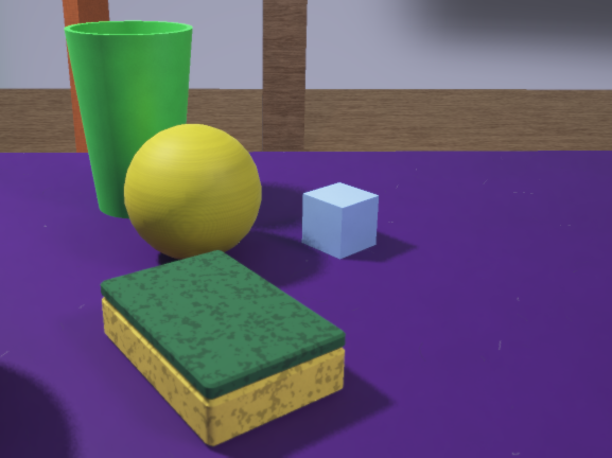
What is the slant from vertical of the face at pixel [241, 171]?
28 degrees
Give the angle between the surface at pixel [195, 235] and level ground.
74 degrees
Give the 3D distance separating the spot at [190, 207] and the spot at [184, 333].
9 cm
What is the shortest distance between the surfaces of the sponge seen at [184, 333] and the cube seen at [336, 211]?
7 cm
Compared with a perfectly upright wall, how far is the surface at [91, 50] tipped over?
6 degrees
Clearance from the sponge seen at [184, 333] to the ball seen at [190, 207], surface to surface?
2 cm
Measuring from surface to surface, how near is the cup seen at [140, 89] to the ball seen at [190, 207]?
2 cm
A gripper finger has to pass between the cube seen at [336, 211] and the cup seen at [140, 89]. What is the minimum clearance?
9 cm
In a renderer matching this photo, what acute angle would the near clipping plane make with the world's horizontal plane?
68 degrees
